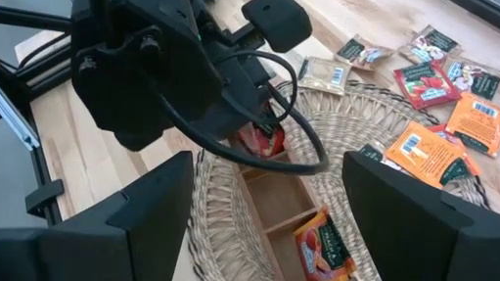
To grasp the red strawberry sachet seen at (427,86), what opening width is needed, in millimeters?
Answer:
Something like 69 mm.
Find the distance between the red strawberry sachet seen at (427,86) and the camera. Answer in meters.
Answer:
Depth: 0.461 m.
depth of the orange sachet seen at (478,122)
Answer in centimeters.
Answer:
I'd estimate 41.9 cm.
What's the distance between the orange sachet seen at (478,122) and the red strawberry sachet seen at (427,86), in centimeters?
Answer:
Estimated: 8.0 cm.
